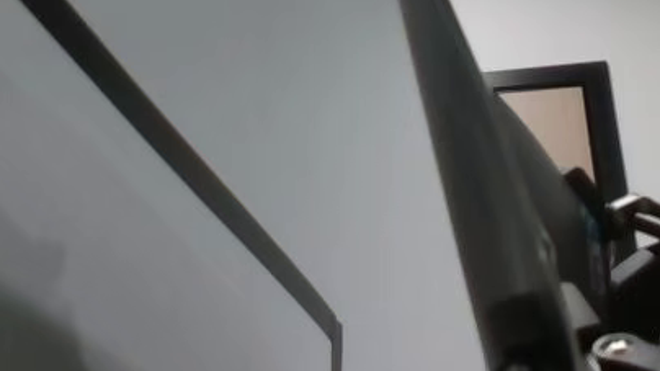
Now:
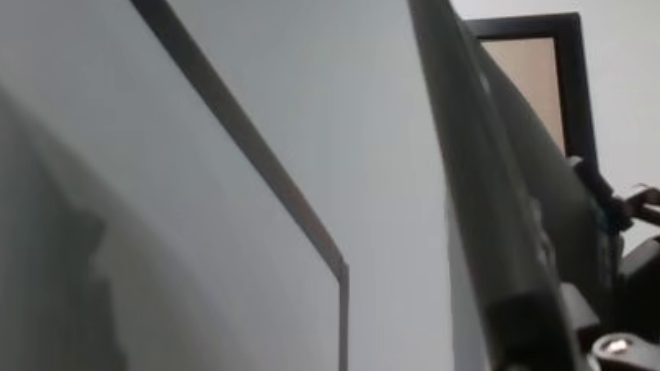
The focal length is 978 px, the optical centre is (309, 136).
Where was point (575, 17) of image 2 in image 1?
[603, 65]
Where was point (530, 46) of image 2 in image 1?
[555, 96]
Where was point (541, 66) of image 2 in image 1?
[568, 114]
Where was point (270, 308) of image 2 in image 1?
[252, 370]
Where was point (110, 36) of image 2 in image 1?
[77, 125]
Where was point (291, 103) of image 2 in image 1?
[276, 172]
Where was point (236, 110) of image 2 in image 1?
[213, 182]
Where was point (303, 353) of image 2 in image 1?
out of view
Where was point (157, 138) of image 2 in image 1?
[127, 214]
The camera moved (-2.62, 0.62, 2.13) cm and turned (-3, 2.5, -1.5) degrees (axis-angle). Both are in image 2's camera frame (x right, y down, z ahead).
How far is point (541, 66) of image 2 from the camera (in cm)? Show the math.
Match in image 1: (568, 114)
Lens distortion: small
Without the rotation = (568, 114) rotated by (3, -2.5, 1.5) degrees = (525, 69)
Shift in x = 525 - 541 = -16 px
Pixels from centre = 525 - 309 = 216 px
Depth = (focal length * move right - pixels from centre * move ahead) / shift = (978 * (-2.62) - 216 * 2.13) / (-16) = (-2562.36 - 460.08) / (-16) = -3022.44 / (-16) = 188.9 cm
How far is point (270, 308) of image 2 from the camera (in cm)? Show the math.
Match in image 1: (252, 370)
Lens distortion: small
Without the rotation = (252, 370) rotated by (3, -2.5, 1.5) degrees = (205, 315)
Shift in x = 205 - 270 = -65 px
Pixels from centre = 205 - 309 = -104 px
Depth = (focal length * move right - pixels from centre * move ahead) / shift = (978 * (-2.62) - (-104) * 2.13) / (-65) = (-2562.36 - (-221.52)) / (-65) = -2340.84 / (-65) = 36.0 cm
